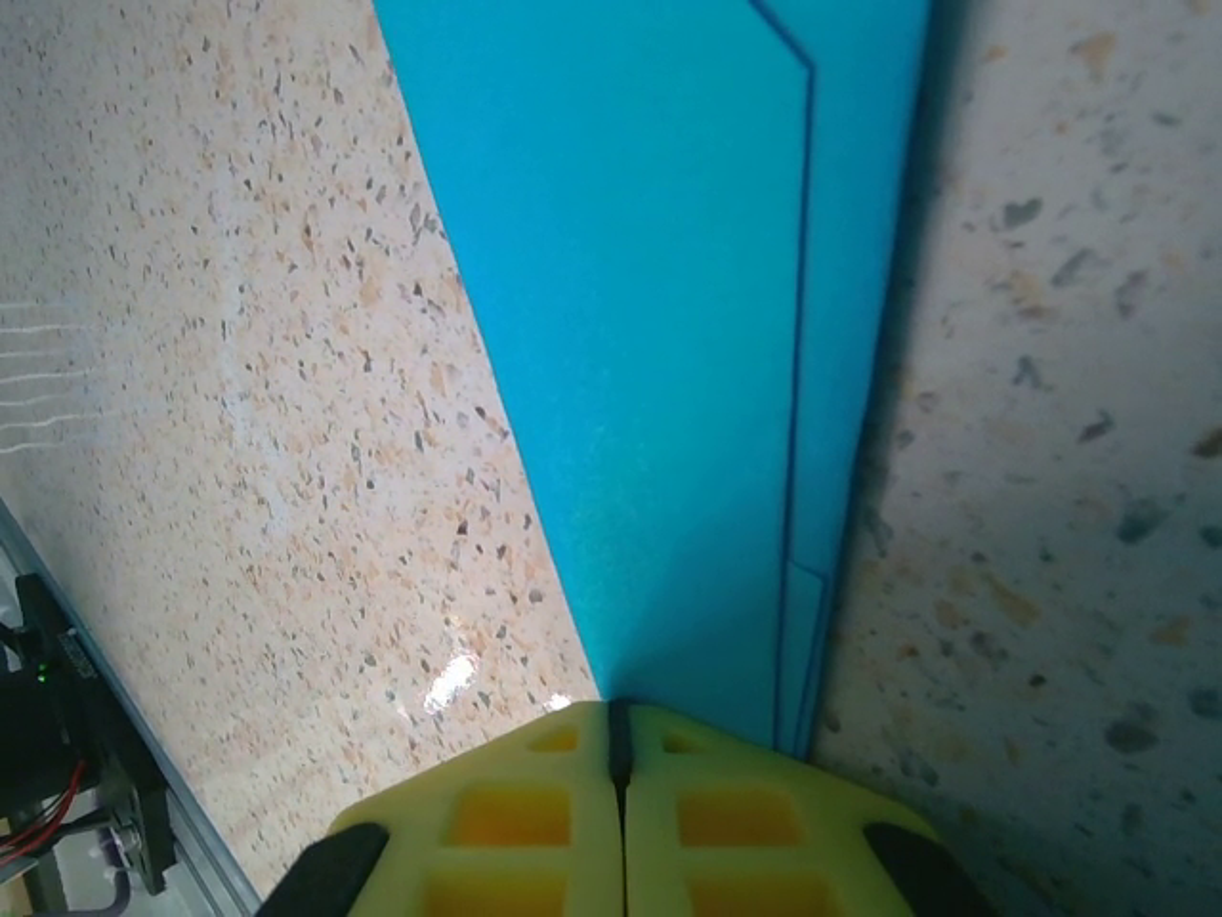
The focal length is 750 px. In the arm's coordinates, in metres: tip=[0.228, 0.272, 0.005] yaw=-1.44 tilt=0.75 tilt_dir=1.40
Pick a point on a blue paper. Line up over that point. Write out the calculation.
Blue paper: pixel (650, 287)
Going straight down, the gripper lands at: (637, 735)
Error right in the image ≈ 0.007 m
Error up in the image ≈ 0.056 m
Image right, in the arm's axes = (cos(yaw), sin(yaw)) = (cos(-1.44), sin(-1.44)) = (0.130, -0.991)
Image up, in the arm's axes = (-sin(yaw), cos(yaw)) = (0.991, 0.130)
Move = error right * image right + error up * image up = 0.007 * (0.130, -0.991) + 0.056 * (0.991, 0.130) = (0.056, 0.000) m
Target = tip + move = (0.228, 0.272) + (0.056, 0.000) = (0.284, 0.272) m
Length of the move = sqrt(0.056^2 + 0.000^2) = 0.056 m
Lined up to begin with (within 0.02 m)? 0.056 >= 0.02, so no
